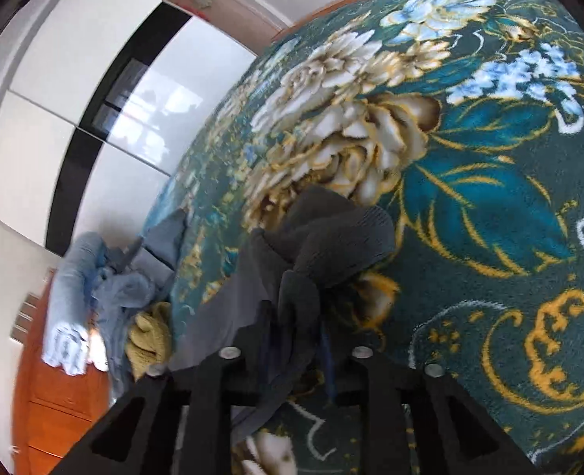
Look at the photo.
The distance between the lens and the point at (x=148, y=236) is 456 millimetres.
The distance from the camera to the point at (x=386, y=112) comes out to 174 millimetres.
As for the point at (x=86, y=229) and the point at (x=247, y=86), the farther away is the point at (x=86, y=229).
The straight-line distance between the point at (x=226, y=162) and the point at (x=247, y=86) is 493 millimetres.
Comparing how far the point at (x=457, y=213) and the point at (x=226, y=162) are from the camera, the nearer is the point at (x=457, y=213).
The image puts the point at (x=162, y=372) at a depth of 63 millimetres.
